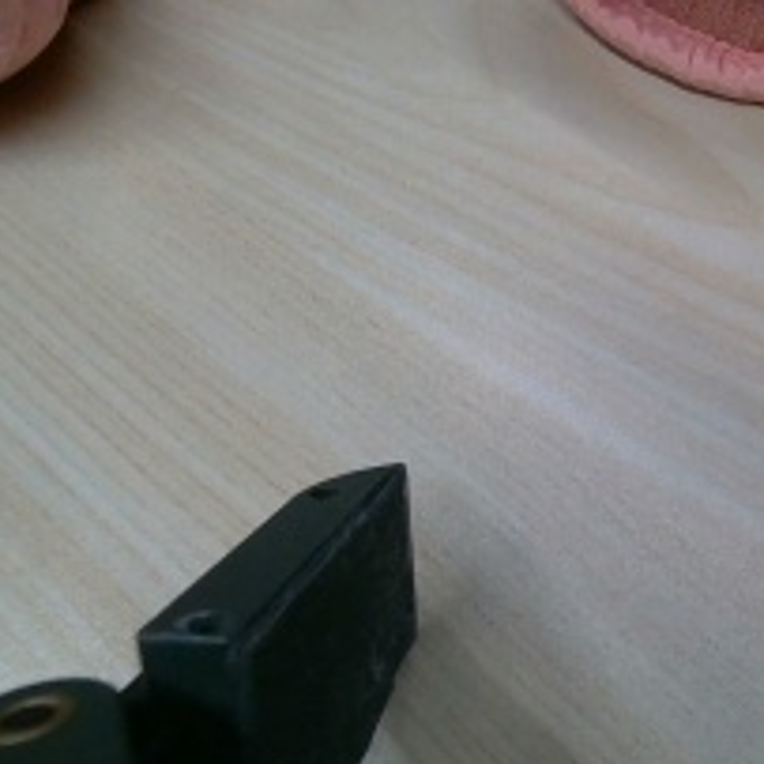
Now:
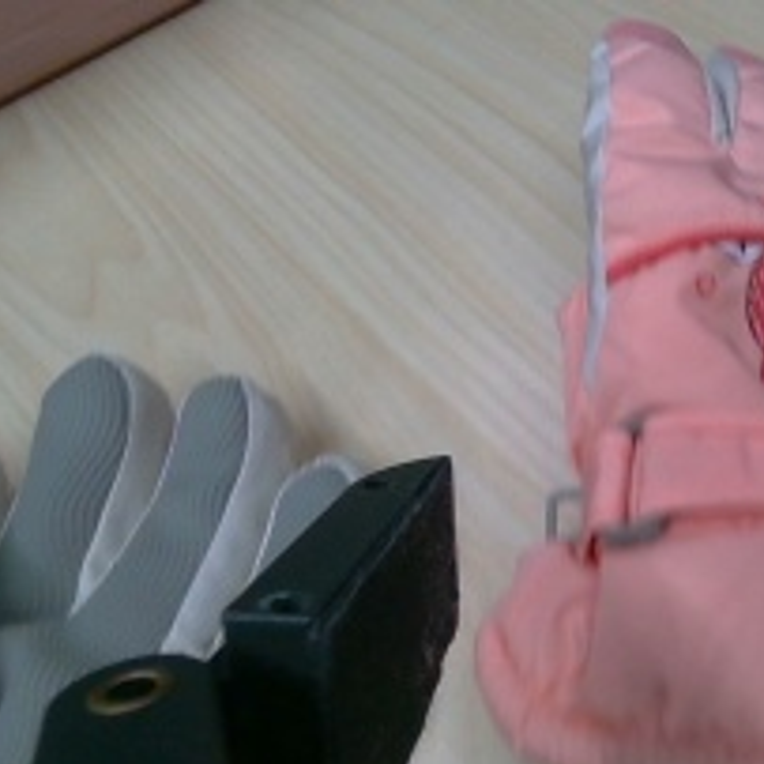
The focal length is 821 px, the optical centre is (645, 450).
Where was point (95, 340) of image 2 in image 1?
out of view
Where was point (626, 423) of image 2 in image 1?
out of view
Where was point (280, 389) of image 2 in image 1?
out of view
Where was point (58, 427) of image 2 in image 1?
out of view
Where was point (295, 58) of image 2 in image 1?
out of view
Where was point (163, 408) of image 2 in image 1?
out of view
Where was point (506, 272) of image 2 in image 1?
out of view
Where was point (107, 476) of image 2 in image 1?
out of view
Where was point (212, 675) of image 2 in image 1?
on the gripper
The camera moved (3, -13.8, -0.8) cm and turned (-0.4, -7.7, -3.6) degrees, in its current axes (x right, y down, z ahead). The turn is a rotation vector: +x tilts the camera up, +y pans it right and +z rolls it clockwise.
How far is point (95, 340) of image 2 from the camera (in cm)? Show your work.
Match in image 1: out of view, so can't triangulate
Estimated depth ~ 22.9 cm
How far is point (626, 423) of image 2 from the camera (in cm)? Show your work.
Match in image 1: out of view, so can't triangulate
Estimated depth ~ 15.1 cm
